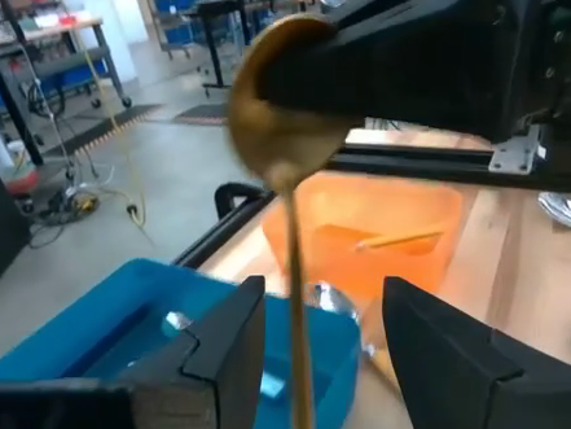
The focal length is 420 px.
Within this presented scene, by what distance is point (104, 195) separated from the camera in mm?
2865

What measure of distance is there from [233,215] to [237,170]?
7.639 ft

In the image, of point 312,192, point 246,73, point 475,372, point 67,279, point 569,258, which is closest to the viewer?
point 475,372

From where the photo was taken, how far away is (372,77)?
0.423ft

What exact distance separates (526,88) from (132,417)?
0.133 meters

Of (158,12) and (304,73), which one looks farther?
(158,12)

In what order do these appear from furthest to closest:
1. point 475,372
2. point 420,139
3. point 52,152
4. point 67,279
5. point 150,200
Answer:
point 52,152
point 150,200
point 67,279
point 420,139
point 475,372

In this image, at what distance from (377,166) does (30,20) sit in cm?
436.0

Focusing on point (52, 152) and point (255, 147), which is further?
point (52, 152)

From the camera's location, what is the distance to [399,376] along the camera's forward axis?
0.093 m

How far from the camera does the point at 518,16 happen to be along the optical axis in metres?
0.112

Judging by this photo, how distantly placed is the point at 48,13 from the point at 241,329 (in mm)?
5202

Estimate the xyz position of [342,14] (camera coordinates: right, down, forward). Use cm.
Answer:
(1.9, -6.6, 13.9)

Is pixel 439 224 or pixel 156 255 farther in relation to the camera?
pixel 156 255

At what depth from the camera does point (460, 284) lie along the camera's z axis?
16.28 inches

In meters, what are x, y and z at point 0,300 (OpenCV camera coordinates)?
(-1.372, 0.412, 2.003)

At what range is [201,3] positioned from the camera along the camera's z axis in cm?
399.0

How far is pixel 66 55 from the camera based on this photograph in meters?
4.229

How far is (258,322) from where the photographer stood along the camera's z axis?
0.283 ft

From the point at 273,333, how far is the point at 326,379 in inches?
2.27

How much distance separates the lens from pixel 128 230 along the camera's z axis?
2.402 metres

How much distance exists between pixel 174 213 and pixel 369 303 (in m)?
2.212

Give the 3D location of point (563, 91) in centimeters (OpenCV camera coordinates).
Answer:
(8.4, -3.7, 12.6)
